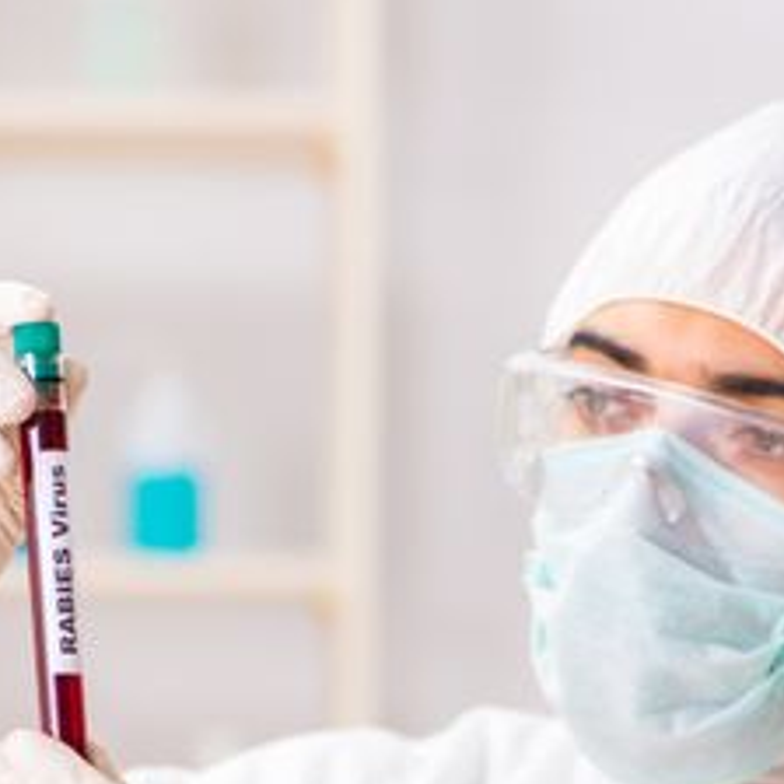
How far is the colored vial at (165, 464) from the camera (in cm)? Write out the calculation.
Opposite edges: (166, 373), (165, 555)
True size ≈ 18.9 cm
Apparent size = √((166 − 165)² + (555 − 373)²) = 182 px
Focal length ≈ 2160 px
Depth = focal length × true size ÷ apparent size = 2160 × 18.9 ÷ 182 = 224.3 cm
